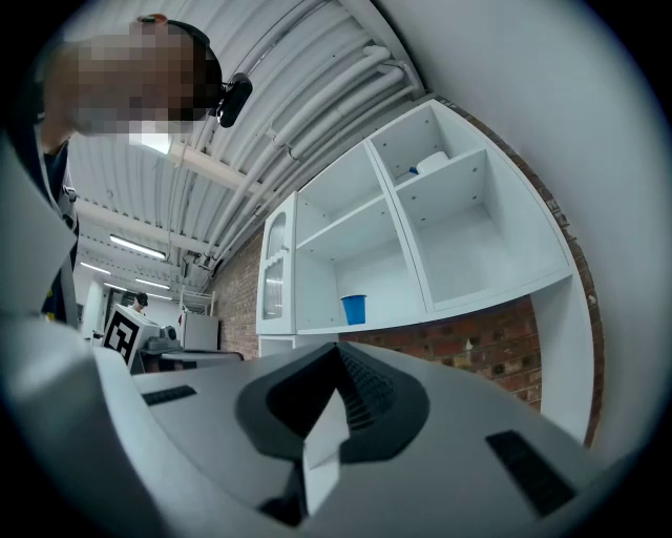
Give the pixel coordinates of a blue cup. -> <354, 308>
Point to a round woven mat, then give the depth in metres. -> No round woven mat in this image.
